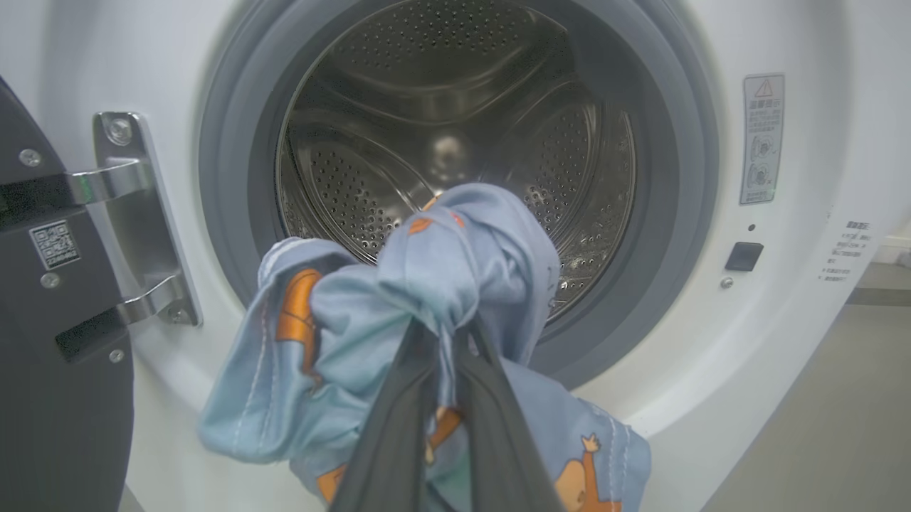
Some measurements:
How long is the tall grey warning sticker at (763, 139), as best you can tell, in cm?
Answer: 8.1 centimetres
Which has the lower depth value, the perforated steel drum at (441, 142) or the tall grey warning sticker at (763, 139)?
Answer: the tall grey warning sticker
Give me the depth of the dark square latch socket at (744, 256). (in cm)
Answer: 24.9 centimetres
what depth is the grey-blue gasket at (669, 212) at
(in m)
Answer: 0.236 metres
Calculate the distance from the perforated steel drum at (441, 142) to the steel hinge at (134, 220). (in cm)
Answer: 40.2 centimetres
